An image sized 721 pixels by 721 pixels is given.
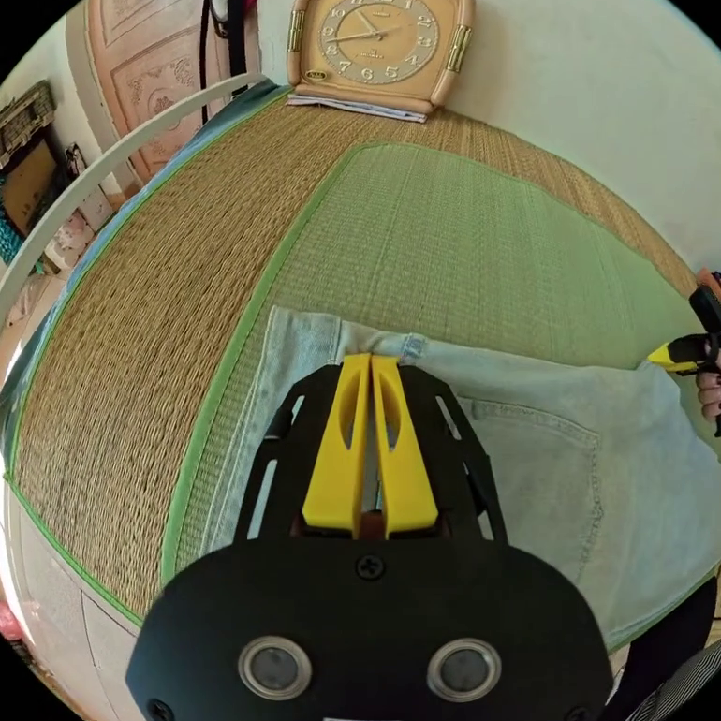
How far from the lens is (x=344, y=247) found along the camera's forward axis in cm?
28.0

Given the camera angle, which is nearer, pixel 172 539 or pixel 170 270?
pixel 172 539

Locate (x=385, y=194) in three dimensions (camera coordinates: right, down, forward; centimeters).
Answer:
(3.2, -23.0, 32.5)

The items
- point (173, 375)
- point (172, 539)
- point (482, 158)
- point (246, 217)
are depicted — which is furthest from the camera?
point (482, 158)

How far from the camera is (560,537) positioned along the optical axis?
6.58 inches

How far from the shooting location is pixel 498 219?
0.332 m

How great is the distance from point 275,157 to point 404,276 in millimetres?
316

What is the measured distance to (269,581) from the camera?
1.68 inches

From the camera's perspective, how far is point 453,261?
0.950ft

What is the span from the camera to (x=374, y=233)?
29.3 centimetres

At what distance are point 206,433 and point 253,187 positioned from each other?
32.9 cm

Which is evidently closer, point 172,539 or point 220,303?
point 172,539

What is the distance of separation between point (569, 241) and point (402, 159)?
0.319 metres

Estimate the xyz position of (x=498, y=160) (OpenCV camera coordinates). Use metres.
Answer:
(0.283, -0.424, 0.415)

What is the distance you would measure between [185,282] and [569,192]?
29.56 inches

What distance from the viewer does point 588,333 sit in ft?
0.904

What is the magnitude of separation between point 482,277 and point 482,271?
11 mm

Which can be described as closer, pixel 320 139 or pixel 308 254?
pixel 308 254

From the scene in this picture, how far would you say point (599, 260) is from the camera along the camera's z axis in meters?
0.337

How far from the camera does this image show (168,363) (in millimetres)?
215

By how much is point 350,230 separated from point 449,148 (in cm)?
34.8

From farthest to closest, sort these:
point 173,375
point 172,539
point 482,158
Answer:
point 482,158, point 173,375, point 172,539

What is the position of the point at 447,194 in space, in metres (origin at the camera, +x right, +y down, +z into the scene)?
(0.127, -0.251, 0.340)
